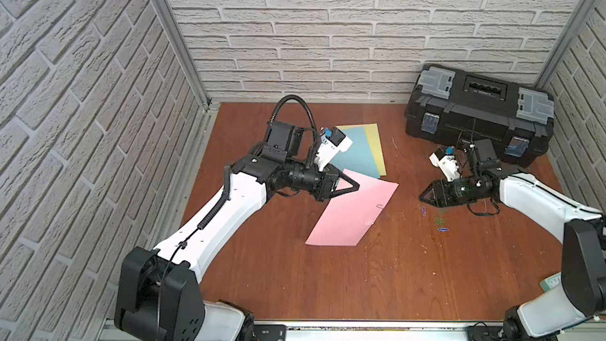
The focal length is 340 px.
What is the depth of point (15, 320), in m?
0.567
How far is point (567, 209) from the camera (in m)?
0.525
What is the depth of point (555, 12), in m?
1.005
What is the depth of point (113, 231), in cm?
79.8
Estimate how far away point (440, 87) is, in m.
1.024
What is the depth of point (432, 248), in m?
0.898
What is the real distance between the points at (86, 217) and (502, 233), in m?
0.989
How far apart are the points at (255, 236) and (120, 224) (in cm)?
31.9
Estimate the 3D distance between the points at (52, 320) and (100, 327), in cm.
15.6
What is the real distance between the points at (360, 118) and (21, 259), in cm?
89.2
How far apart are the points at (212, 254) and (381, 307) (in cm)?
48.5
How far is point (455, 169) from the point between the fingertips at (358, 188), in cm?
26.1
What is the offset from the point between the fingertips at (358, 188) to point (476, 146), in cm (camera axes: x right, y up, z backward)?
26.0, 9.2, -0.2
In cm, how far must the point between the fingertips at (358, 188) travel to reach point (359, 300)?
28.9
